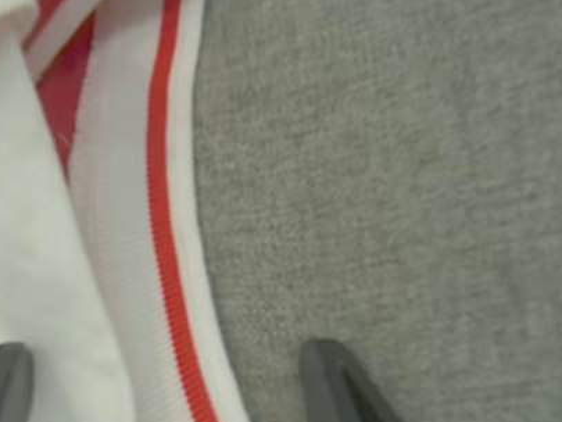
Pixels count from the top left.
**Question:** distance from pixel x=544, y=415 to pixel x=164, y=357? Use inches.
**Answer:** approximately 1.9 inches

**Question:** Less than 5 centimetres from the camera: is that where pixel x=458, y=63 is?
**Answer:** nope

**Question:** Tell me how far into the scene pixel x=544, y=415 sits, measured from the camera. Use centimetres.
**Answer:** approximately 8.6 centimetres

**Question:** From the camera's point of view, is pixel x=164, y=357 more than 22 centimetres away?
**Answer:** nope

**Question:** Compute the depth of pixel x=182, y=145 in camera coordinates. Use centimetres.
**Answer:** approximately 11.2 centimetres

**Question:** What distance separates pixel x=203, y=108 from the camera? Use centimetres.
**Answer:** approximately 11.6 centimetres

